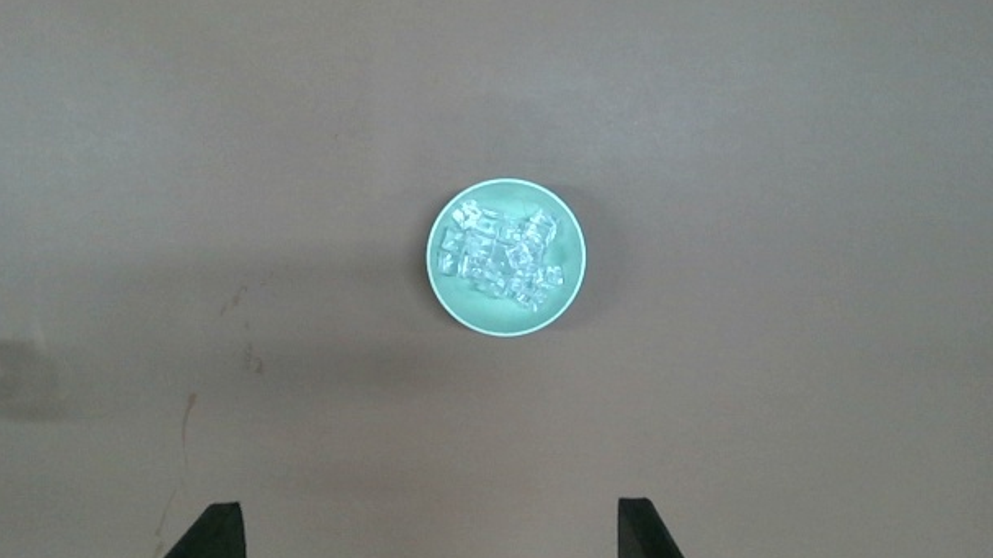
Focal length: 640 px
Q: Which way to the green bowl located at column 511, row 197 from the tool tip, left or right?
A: Right.
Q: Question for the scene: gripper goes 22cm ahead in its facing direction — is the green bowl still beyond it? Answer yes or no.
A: Yes.
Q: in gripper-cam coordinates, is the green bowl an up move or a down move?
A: Up.
